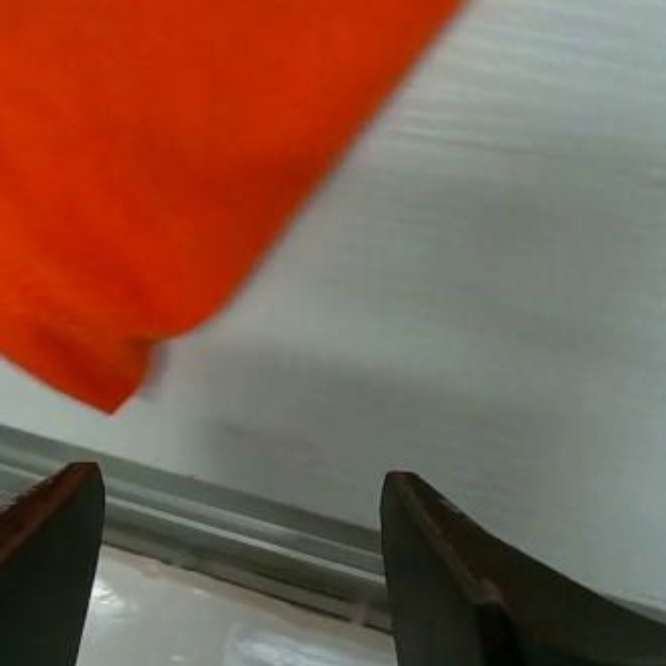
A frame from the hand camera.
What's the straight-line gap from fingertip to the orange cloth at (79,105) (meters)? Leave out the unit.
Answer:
0.084
